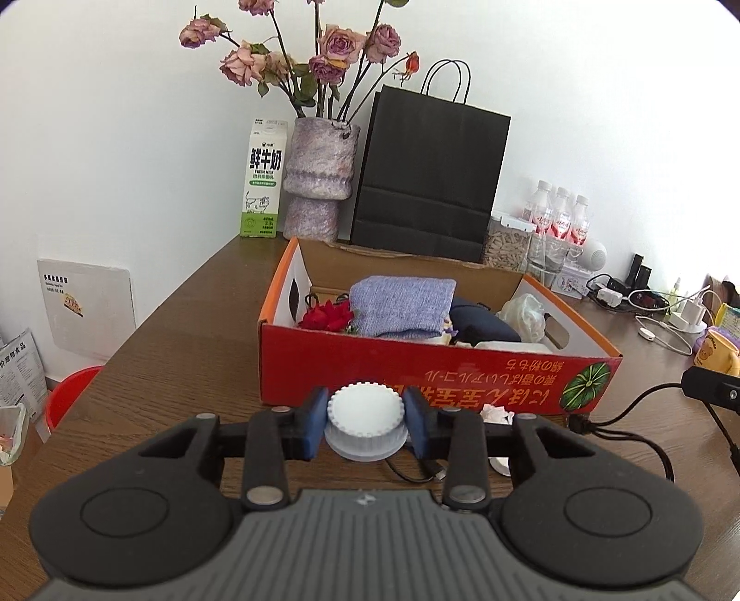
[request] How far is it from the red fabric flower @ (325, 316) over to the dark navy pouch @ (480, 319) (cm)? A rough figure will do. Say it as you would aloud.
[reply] sixteen centimetres
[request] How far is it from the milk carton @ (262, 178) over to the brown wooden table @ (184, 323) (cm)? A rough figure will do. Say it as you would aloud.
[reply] thirty-seven centimetres
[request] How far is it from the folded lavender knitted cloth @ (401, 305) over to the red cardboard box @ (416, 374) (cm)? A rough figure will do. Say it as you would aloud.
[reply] eight centimetres
